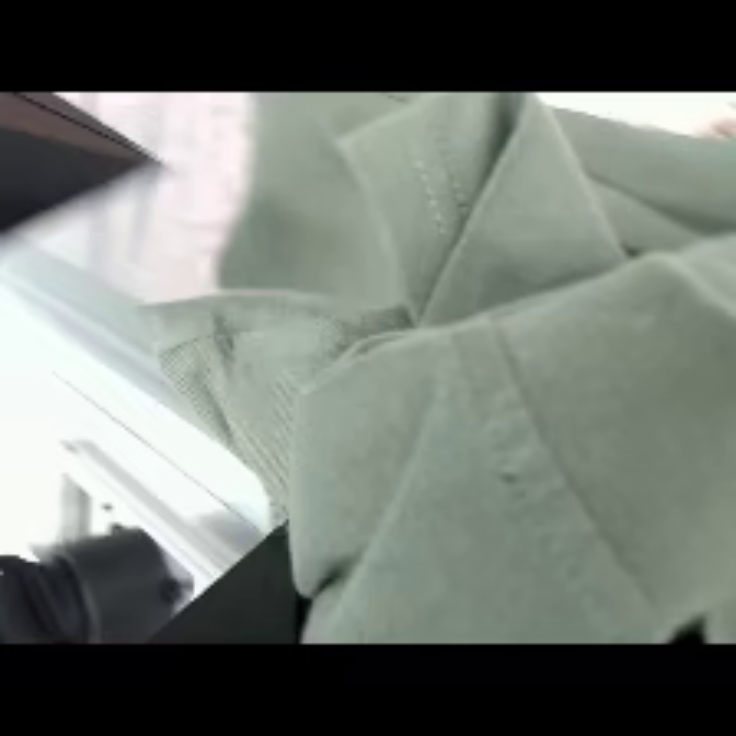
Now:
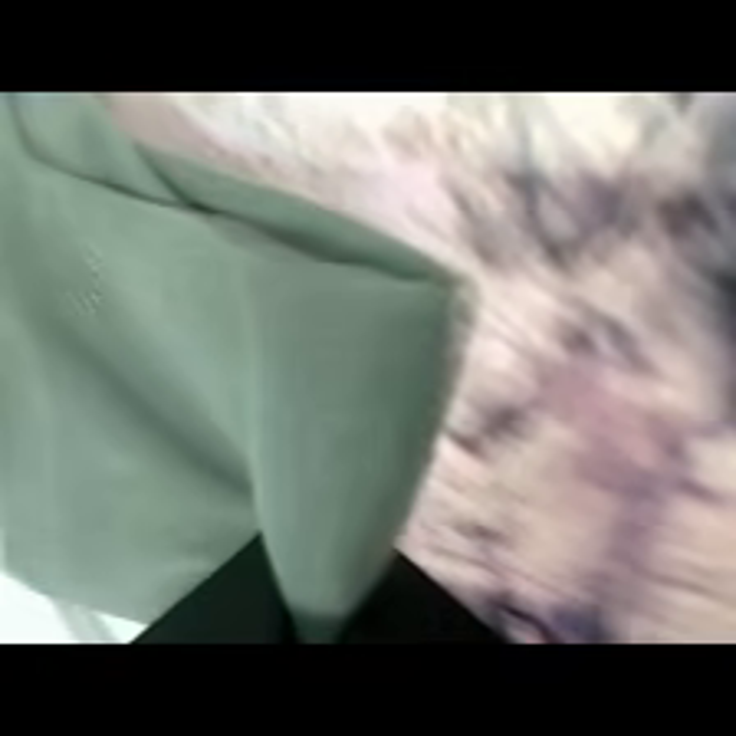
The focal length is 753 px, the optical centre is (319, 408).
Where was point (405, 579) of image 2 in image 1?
on the gripper
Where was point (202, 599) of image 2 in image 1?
on the gripper
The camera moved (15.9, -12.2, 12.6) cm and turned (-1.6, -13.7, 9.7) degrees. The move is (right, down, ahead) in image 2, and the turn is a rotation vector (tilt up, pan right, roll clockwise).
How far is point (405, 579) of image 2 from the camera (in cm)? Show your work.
Same point in image 1: it moves with the camera, so can't triangulate
Depth by eye ≈ 14.9 cm
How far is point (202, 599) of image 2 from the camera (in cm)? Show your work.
Same point in image 1: it moves with the camera, so can't triangulate
Depth by eye ≈ 14.1 cm
